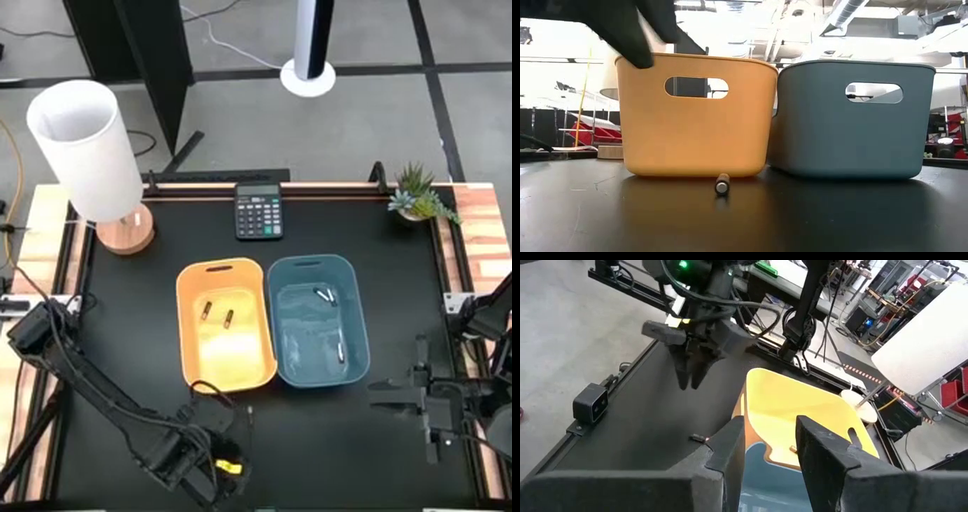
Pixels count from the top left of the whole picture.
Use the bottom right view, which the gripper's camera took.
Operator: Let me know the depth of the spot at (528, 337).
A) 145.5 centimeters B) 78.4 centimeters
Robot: A) 145.5 centimeters
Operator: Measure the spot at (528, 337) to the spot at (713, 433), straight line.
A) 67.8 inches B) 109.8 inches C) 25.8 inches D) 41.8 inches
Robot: A) 67.8 inches
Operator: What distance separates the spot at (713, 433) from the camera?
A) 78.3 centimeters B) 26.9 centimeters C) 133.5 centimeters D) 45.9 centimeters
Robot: D) 45.9 centimeters
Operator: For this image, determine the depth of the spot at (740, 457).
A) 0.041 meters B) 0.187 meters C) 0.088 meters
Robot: C) 0.088 meters
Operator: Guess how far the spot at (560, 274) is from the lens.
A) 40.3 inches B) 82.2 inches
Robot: B) 82.2 inches
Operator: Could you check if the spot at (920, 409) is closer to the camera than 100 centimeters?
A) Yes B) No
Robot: B) No
